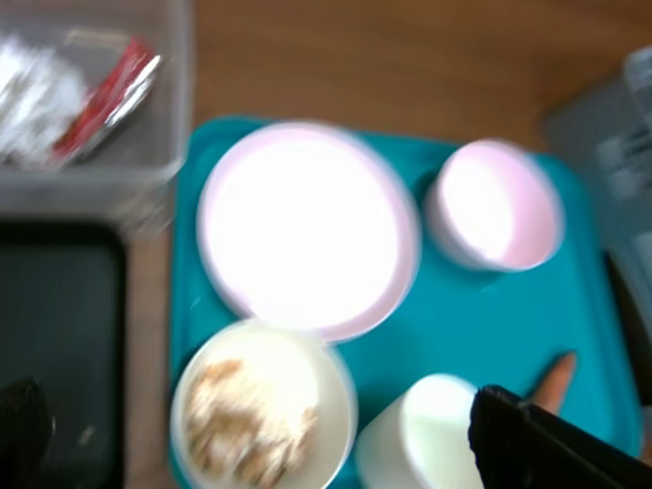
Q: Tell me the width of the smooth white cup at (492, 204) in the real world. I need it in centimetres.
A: 12.3 centimetres
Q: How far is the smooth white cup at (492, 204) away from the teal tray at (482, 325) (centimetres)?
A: 12.1 centimetres
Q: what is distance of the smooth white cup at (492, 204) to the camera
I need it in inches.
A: 17.0 inches
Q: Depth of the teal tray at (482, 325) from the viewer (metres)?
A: 0.397 metres
